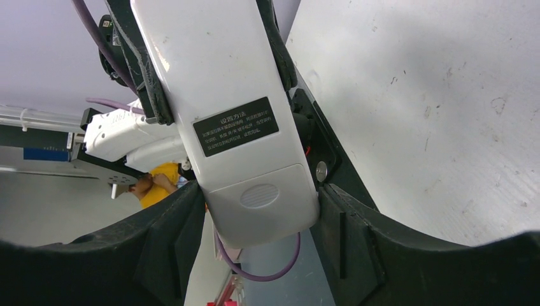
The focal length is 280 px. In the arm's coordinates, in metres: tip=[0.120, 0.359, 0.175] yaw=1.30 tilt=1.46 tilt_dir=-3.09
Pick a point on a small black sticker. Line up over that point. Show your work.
Small black sticker: pixel (244, 123)
Spot straight below the gripper: (476, 204)
Offset right in the picture ≈ 0.034 m (measured parallel to the ground, though from here the point appears left of the landing spot)
Offset up in the picture ≈ 0.018 m
Picture right, in the arm's axes = (cos(yaw), sin(yaw)) = (cos(1.30), sin(1.30)) = (0.267, 0.964)
Picture up, in the arm's axes = (-sin(yaw), cos(yaw)) = (-0.964, 0.267)
Move = offset right × picture right + offset up × picture up = 0.034 × (0.267, 0.964) + 0.018 × (-0.964, 0.267) = (-0.008, 0.038) m
New position = tip + move = (0.120, 0.359) + (-0.008, 0.038) = (0.112, 0.397) m
Distance to move = √((-0.008)² + 0.038²) = 0.039 m
Lined up before moving (within 0.02 m)? 0.039 ≥ 0.02, so no
